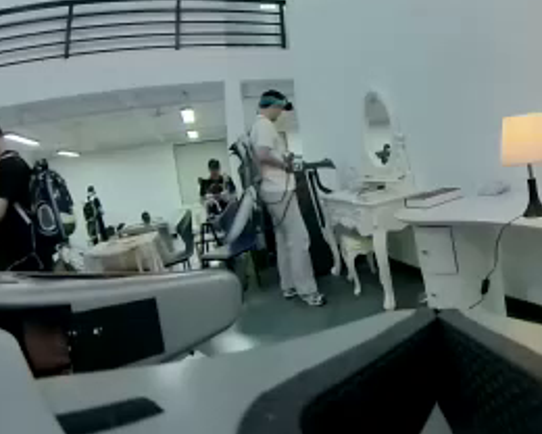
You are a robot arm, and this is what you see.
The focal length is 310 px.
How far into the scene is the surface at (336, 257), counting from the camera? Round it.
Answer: 2.9 m.
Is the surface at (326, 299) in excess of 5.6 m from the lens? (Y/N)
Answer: N.
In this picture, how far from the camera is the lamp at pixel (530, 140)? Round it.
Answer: 0.7 m.
